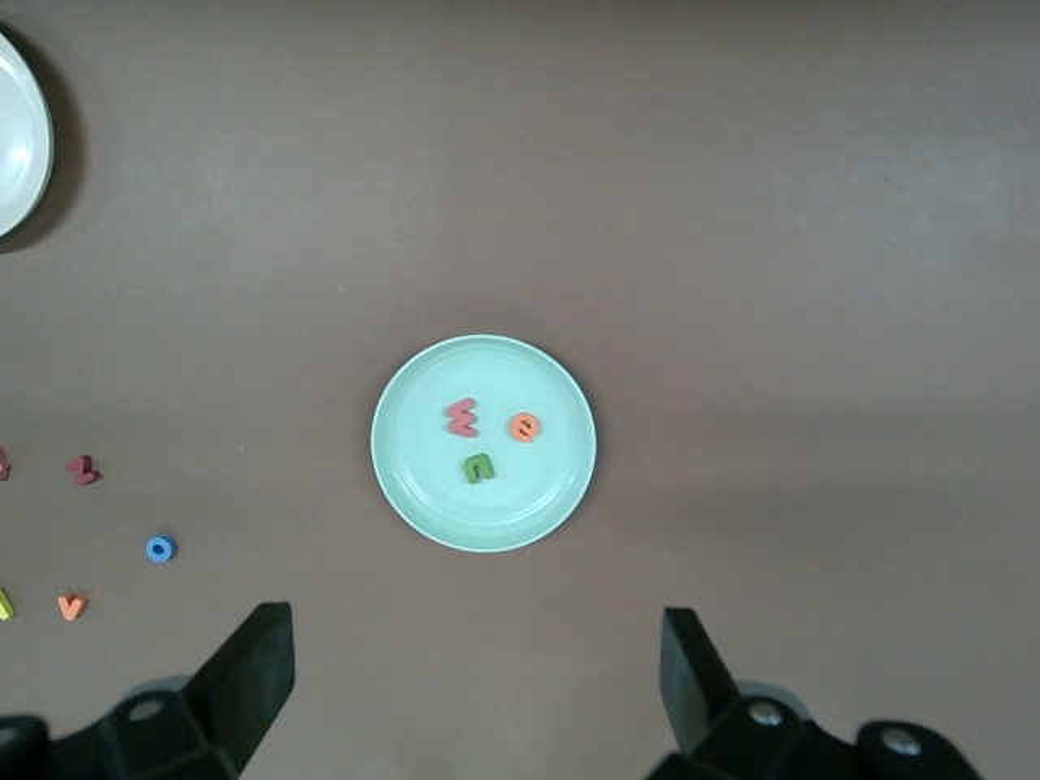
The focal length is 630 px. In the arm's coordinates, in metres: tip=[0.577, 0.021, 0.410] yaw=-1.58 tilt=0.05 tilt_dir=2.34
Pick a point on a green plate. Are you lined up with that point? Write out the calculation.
Green plate: pixel (551, 488)
Going straight down, the gripper lands at: (523, 390)
Error right in the picture ~ 0.026 m
Error up in the picture ~ -0.092 m
Picture right, in the arm's axes = (cos(yaw), sin(yaw)) = (cos(-1.58), sin(-1.58)) = (-0.009, -1.000)
Picture up, in the arm's axes = (-sin(yaw), cos(yaw)) = (1.000, -0.009)
Move = error right * picture right + error up * picture up = 0.026 * (-0.009, -1.000) + (-0.092) * (1.000, -0.009) = (-0.092, -0.025) m
Goal = tip + move = (0.577, 0.021) + (-0.092, -0.025) = (0.485, -0.004) m
Distance to move = sqrt((-0.092)**2 + (-0.025)**2) = 0.095 m
Lined up (within 0.02 m)? 0.095 >= 0.02, so no
